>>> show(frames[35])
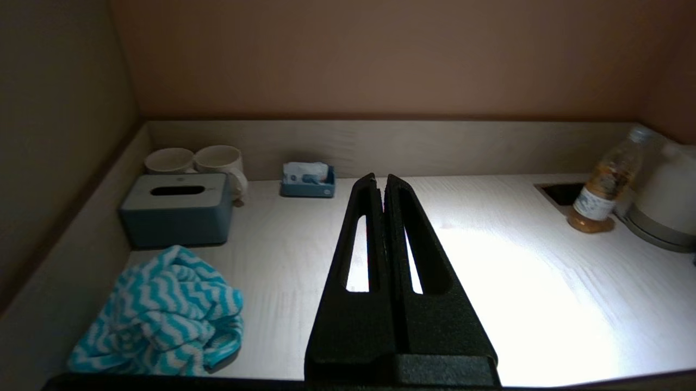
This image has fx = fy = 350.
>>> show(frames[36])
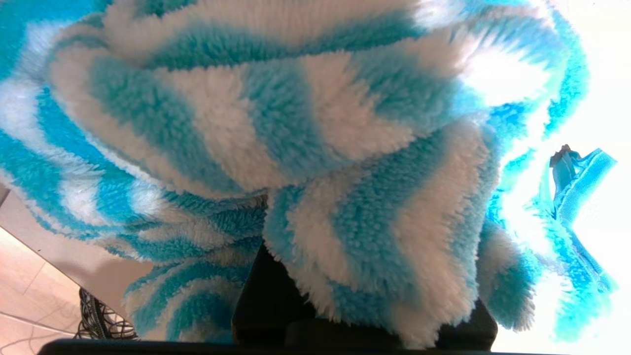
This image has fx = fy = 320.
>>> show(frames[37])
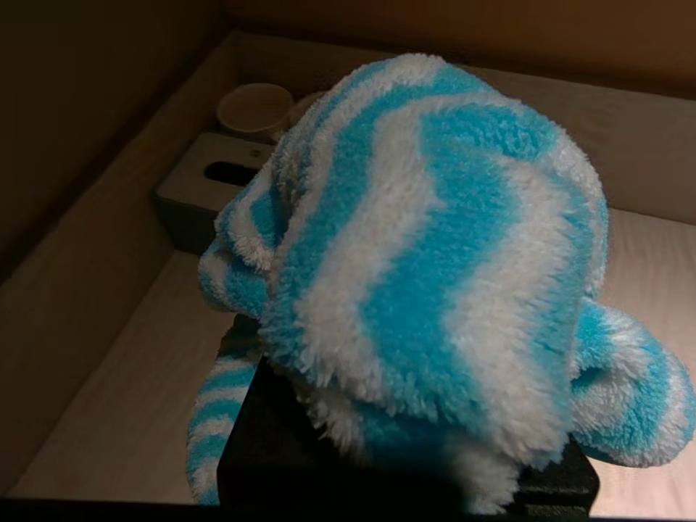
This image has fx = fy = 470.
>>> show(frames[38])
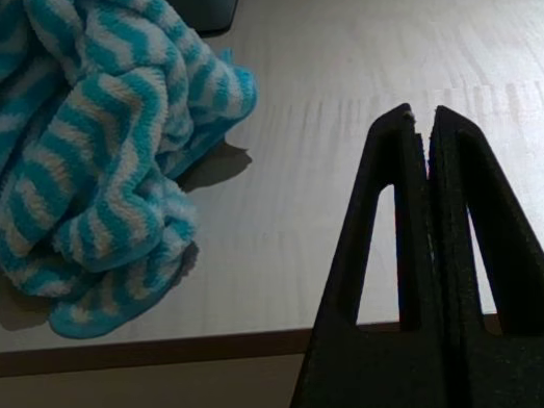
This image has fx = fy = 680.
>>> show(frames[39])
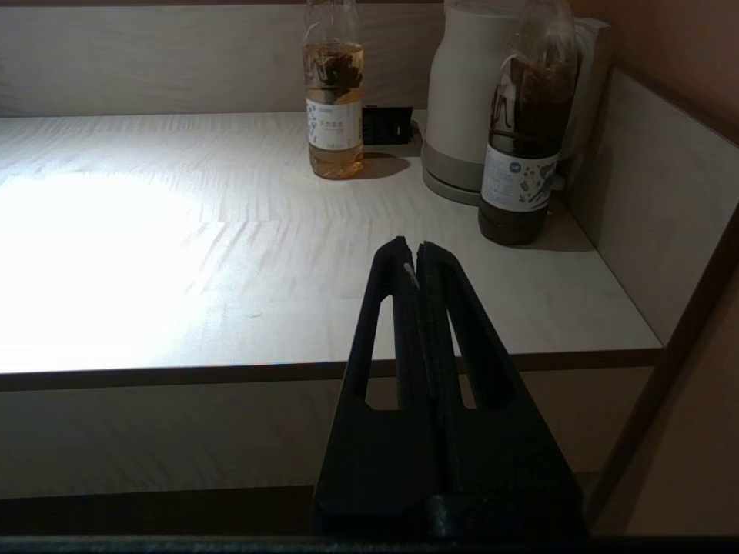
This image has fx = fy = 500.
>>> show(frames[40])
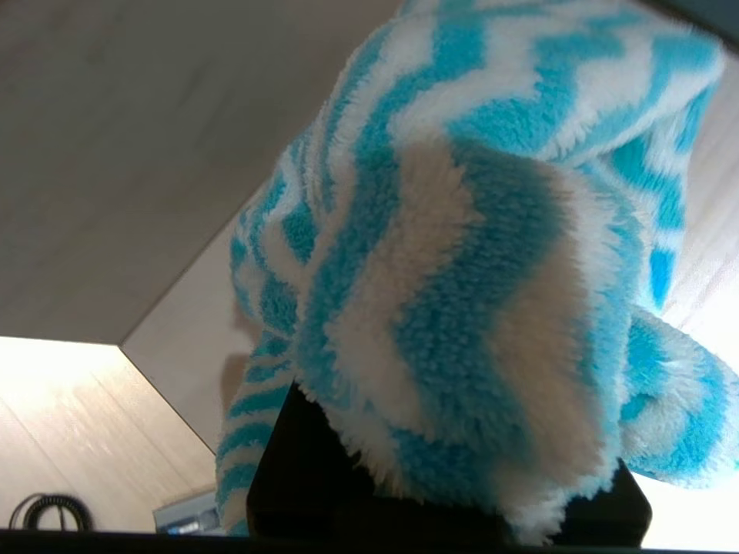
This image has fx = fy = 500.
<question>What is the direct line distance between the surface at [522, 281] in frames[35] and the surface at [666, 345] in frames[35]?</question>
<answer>0.216 m</answer>
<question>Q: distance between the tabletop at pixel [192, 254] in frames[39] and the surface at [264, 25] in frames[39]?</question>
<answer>0.395 m</answer>
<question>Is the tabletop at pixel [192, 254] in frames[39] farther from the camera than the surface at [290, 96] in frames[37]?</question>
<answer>No</answer>
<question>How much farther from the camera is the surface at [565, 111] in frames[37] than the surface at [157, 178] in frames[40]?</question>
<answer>0.268 m</answer>
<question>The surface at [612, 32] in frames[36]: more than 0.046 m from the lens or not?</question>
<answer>Yes</answer>
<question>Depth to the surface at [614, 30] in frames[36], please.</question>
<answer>0.109 m</answer>
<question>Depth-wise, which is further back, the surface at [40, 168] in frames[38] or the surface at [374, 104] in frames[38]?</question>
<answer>The surface at [374, 104] in frames[38]</answer>
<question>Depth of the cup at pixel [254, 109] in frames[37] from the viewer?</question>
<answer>0.544 m</answer>
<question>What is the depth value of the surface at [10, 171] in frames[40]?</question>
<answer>0.155 m</answer>
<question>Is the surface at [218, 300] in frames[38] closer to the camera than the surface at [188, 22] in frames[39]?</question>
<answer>Yes</answer>
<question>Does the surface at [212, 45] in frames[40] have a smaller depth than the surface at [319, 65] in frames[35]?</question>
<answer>Yes</answer>
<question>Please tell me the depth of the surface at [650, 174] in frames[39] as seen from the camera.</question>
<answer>0.375 m</answer>
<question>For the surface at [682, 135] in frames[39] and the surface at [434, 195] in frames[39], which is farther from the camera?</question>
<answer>The surface at [434, 195] in frames[39]</answer>
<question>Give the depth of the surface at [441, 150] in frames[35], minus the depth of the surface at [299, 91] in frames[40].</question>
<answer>0.594 m</answer>
